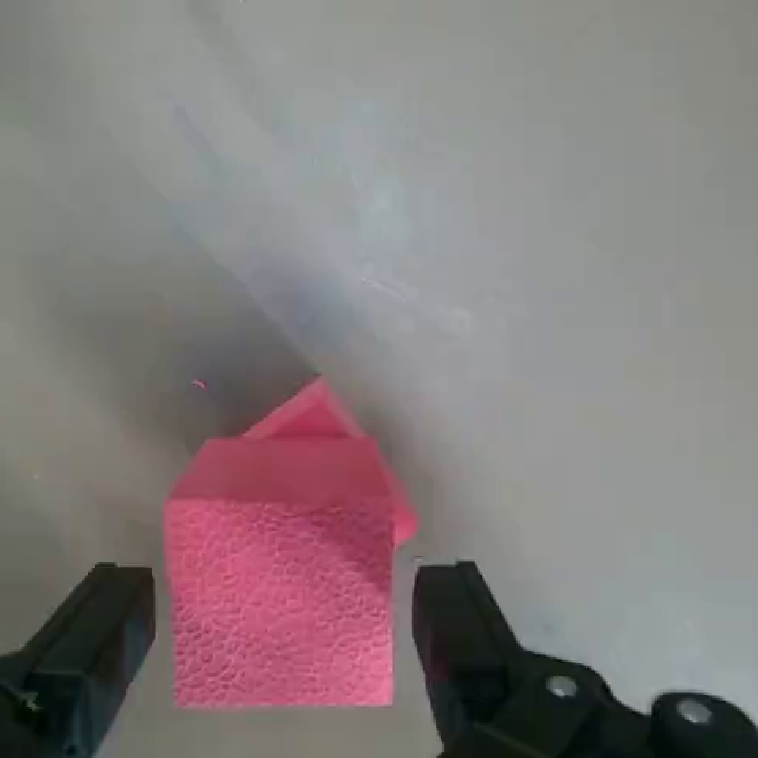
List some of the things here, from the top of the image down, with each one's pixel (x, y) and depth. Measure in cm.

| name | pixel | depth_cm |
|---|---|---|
| pink foam block | [315, 411] | 22.5 |
| pink foam block | [275, 604] | 15.5 |

